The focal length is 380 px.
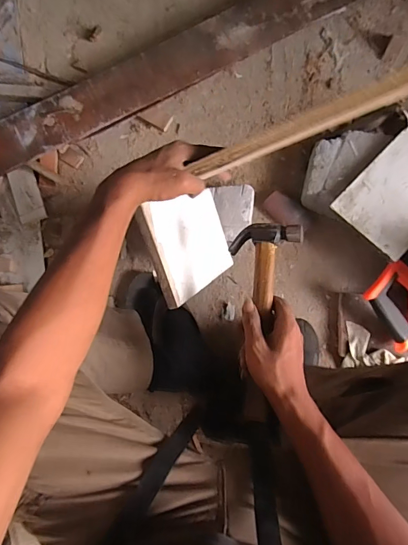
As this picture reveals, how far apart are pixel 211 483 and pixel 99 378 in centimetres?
21.3

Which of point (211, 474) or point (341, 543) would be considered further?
point (211, 474)

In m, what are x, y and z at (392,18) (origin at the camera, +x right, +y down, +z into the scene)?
(0.400, -0.543, 0.859)

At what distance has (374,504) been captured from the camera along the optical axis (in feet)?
1.21

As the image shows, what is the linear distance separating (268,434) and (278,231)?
0.25 meters

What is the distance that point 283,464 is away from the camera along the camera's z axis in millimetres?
447

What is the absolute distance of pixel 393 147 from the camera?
723 millimetres

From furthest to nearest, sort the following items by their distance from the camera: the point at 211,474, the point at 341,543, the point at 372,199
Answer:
1. the point at 372,199
2. the point at 211,474
3. the point at 341,543

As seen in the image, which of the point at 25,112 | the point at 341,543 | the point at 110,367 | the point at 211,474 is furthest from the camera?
the point at 25,112

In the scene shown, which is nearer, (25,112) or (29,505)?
(29,505)

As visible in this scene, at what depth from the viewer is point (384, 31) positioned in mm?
853

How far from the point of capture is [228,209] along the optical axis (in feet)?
2.41

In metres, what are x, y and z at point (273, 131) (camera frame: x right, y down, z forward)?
(0.072, -0.148, 0.414)

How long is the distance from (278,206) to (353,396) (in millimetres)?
397

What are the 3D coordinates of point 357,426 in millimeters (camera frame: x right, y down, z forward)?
(190, 193, 487)

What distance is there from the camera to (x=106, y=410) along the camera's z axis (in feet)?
1.47

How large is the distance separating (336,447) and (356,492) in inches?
1.69

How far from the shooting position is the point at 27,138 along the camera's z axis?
786 millimetres

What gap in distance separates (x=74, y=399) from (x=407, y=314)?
0.60 m

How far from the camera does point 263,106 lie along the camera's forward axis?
0.84 metres

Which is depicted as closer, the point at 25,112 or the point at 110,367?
the point at 110,367

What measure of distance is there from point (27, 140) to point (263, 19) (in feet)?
1.82

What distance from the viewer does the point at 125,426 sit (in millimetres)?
443
